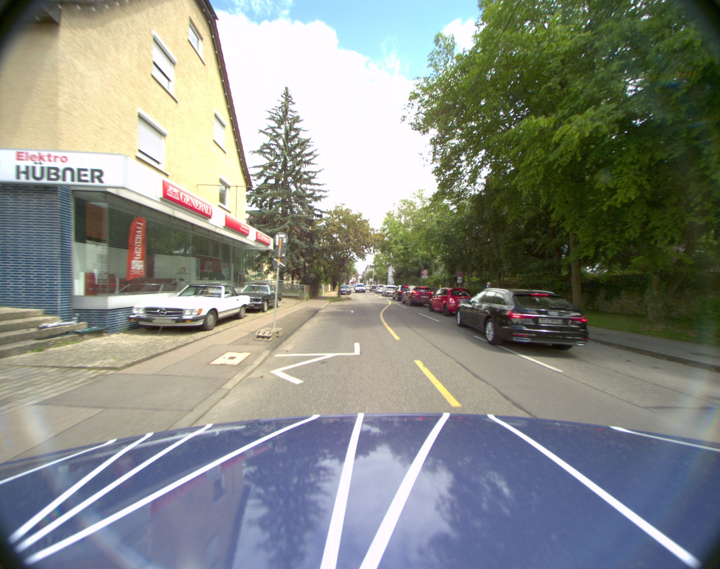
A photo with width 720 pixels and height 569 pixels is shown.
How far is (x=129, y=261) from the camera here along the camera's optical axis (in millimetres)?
7709

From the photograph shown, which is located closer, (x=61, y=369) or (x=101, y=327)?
(x=61, y=369)

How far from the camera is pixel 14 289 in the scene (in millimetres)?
5610

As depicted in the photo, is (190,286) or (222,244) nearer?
(190,286)

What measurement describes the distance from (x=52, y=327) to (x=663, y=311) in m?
20.9

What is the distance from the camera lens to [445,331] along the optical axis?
347 inches

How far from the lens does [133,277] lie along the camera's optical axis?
6.93m

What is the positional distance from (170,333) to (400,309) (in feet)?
39.9

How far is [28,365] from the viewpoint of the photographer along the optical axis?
4406 millimetres

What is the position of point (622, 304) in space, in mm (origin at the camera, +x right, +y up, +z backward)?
(13253, -847, -12856)

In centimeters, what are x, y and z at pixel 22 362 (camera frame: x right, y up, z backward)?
(-603, -133, -450)

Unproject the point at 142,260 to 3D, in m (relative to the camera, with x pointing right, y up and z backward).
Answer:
(-6.16, 0.75, -7.10)

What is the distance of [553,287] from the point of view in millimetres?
14249

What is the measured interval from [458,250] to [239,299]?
19.6 metres

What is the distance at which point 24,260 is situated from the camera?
5620 mm

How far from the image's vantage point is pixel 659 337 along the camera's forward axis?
7.65 metres

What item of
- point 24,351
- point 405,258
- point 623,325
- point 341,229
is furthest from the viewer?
point 405,258

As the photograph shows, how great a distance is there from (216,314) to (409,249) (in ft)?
132

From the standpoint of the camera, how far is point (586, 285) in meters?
14.7

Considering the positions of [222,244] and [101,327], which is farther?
[222,244]

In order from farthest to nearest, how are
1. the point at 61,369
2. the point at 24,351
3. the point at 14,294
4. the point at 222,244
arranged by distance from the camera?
the point at 222,244
the point at 14,294
the point at 24,351
the point at 61,369

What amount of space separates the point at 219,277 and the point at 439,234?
17.4 meters

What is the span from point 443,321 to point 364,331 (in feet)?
14.2
